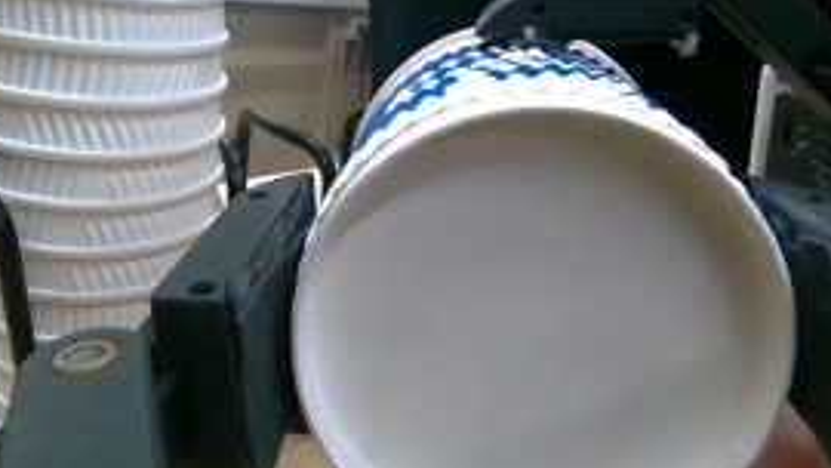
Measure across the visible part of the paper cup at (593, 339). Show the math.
Real size ≈ 6.0 cm
Edge pixels: (325, 209), (771, 425)
Size in the image = √((771 − 325)² + (425 − 209)²) = 496 px
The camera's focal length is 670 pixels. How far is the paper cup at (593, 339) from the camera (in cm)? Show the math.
Distance from the camera = focal length × real size ÷ size in the image = 670 × 6.0 ÷ 496 = 8.1 cm
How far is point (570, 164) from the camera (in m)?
0.078
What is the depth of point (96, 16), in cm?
17.7
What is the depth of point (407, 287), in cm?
8.2
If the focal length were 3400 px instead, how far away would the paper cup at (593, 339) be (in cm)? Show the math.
Distance from the camera = focal length × real size ÷ size in the image = 3400 × 6.0 ÷ 496 = 41.1 cm
